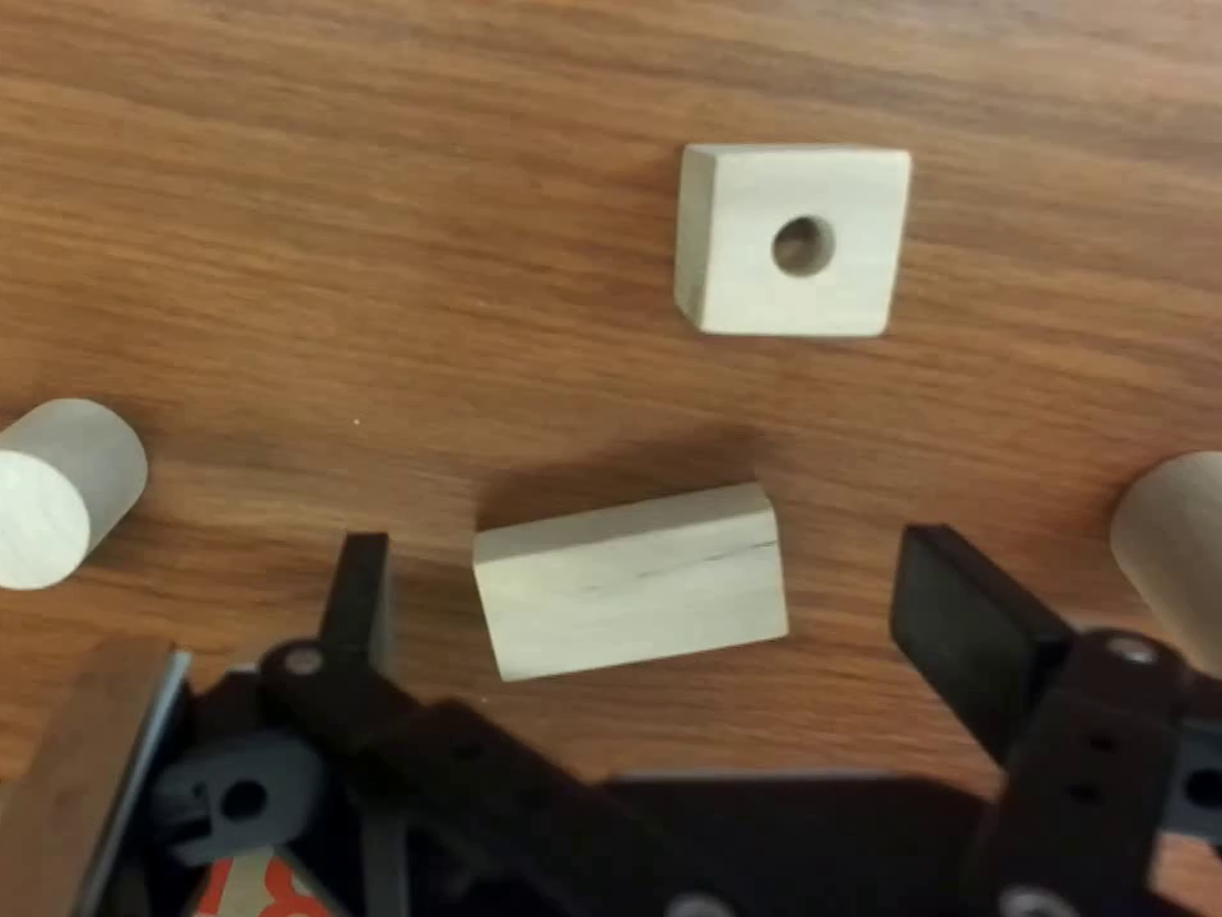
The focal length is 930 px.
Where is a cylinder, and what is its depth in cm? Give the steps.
Position in the image: (35, 494)
Endpoints: (1, 433), (86, 555)
Span in pixels = √((86 − 1)² + (555 − 433)²) = 149 px
True span ≈ 2.7 cm
Depth = focal length × true span ÷ span in pixels = 930 × 2.7 ÷ 149 = 16.9 cm
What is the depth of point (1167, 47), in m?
0.168
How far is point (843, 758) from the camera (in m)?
0.227
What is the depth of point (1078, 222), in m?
0.179
